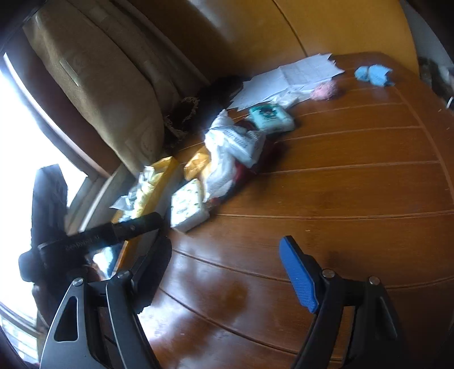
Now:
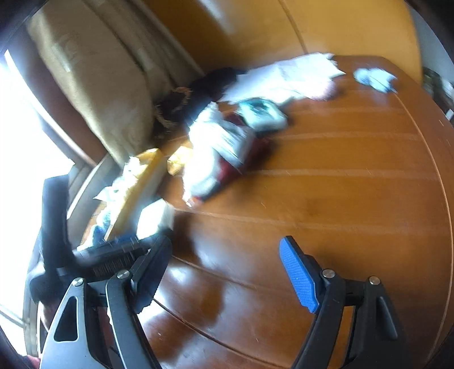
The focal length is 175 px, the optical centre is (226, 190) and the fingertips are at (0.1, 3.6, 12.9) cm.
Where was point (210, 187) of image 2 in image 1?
[228, 189]
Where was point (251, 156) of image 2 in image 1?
[264, 157]
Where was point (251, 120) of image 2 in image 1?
[261, 124]
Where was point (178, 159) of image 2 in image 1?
[194, 165]
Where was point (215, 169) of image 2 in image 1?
[231, 172]
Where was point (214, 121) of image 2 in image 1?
[227, 126]
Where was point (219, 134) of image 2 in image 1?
[233, 138]
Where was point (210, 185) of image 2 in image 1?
[228, 187]
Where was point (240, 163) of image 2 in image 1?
[254, 165]
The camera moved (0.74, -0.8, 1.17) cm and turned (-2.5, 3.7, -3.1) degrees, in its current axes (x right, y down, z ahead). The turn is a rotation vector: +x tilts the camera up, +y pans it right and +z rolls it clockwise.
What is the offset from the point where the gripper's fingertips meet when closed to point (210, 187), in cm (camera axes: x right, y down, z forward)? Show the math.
Same point in image 1: (228, 189)
Lens distortion: small
Corrected for the turn = (228, 189) rotated by (2.5, -3.7, 3.1) degrees = (217, 181)
Disparity in x = 217 - 210 = 7 px, too small to triangulate
Depth by eye ~ 20.4 cm
Right of the camera = (x - centre x) * depth / focal length = (210 - 226) * 20.4 / 175 = -1.9 cm
Down from the camera = (y - centre y) * depth / focal length = (187 - 190) * 20.4 / 175 = -0.3 cm
From the fingertips = (right, down, depth) - fingertips = (-1.9, -0.3, 20.4) - (0.1, 3.6, 12.9) = (-2.0, -3.9, 7.5) cm
Between the fingers? no
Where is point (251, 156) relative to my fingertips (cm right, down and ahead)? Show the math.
Same point in image 1: (264, 157)
Lens distortion: small
Corrected for the turn = (264, 157) rotated by (2.5, -3.7, 3.1) degrees = (255, 151)
Disparity in y = 151 - 156 = -5 px, too small to triangulate
Depth by eye ~ 21.8 cm
Right of the camera ~ 3.3 cm
Down from the camera ~ -4.4 cm
From the fingertips = (right, down, depth) - fingertips = (3.3, -4.4, 21.8) - (0.1, 3.6, 12.9) = (3.2, -8.0, 8.9) cm
Between the fingers? no
